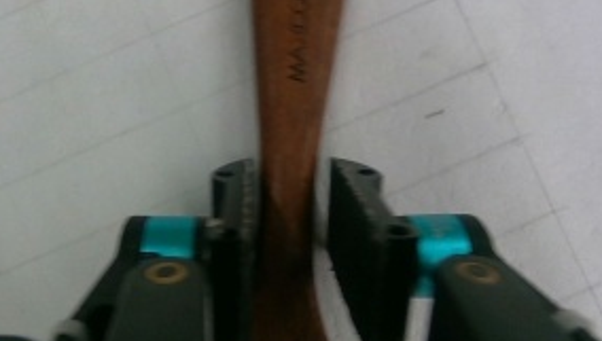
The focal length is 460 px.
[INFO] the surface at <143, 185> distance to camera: 108 mm
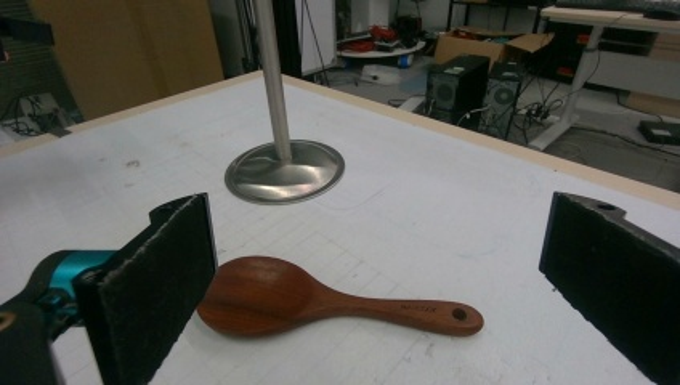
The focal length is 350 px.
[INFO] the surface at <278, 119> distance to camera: 394 mm
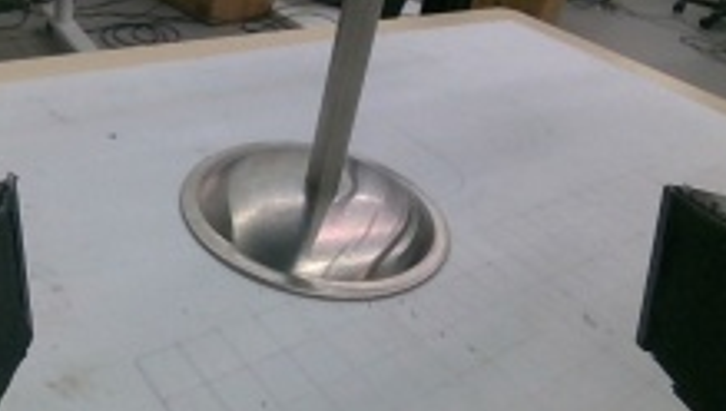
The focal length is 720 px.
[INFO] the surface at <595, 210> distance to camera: 479 mm
